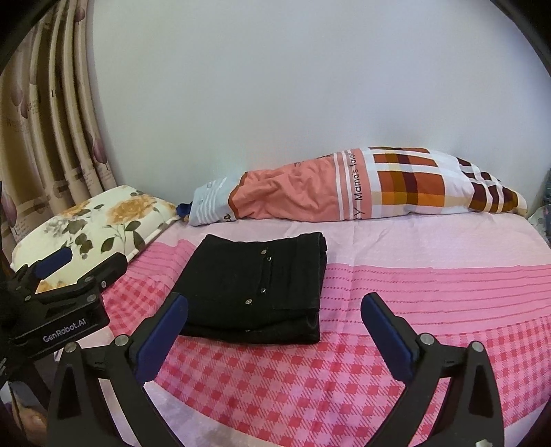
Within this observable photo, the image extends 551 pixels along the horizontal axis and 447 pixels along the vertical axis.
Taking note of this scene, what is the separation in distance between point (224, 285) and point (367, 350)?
0.752 ft

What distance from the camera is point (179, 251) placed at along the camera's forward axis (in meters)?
0.445

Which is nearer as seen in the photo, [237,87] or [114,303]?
[114,303]

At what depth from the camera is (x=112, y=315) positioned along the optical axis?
0.312 m

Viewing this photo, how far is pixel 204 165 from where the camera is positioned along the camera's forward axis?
67.9 centimetres

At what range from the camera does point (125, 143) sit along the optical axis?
714 mm

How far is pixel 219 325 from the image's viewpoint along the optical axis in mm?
258

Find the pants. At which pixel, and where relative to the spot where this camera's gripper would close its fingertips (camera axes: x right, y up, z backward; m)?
(262, 285), offset (-0.019, -0.039, -0.166)

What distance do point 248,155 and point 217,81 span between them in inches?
10.41

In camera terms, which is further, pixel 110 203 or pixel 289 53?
pixel 110 203

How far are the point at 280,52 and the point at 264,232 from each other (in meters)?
0.489

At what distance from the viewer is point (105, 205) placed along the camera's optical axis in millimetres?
557

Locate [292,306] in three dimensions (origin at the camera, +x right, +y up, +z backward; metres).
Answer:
(0.020, -0.086, -0.236)

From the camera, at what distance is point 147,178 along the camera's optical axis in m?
0.786

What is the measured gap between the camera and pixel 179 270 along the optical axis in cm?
40.8

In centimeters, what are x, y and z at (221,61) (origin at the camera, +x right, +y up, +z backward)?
(-15.6, 50.8, -45.3)

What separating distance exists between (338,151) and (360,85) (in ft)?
0.659

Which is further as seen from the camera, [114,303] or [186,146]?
[186,146]
